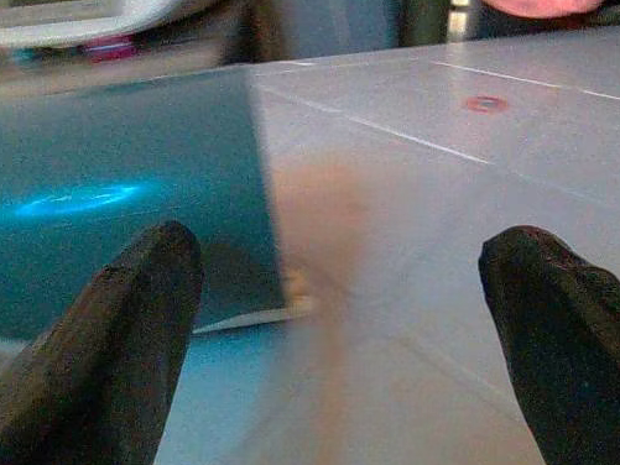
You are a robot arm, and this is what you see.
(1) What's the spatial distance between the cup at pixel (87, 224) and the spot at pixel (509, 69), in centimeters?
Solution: 32.3 centimeters
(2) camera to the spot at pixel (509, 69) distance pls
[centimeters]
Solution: 34.9 centimeters
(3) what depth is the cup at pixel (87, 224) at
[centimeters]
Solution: 11.7 centimeters
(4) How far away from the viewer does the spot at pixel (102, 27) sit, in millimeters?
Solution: 444 millimeters
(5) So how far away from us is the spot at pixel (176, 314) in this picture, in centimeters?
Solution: 8.8 centimeters
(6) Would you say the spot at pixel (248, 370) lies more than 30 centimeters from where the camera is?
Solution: no
